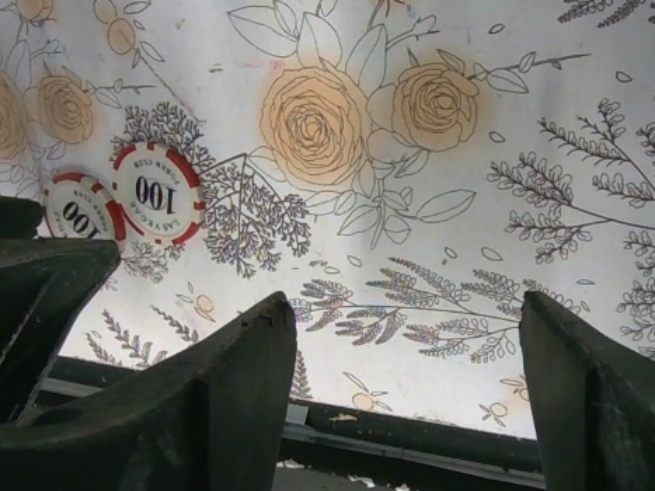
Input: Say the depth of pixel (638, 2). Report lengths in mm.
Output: 140 mm
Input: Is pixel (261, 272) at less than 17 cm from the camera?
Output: no
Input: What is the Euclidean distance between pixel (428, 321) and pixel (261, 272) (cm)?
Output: 6.5 cm
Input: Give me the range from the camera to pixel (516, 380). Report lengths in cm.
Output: 19.7 cm
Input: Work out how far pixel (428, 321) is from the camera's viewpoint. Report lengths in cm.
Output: 20.4 cm
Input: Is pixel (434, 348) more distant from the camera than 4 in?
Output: yes
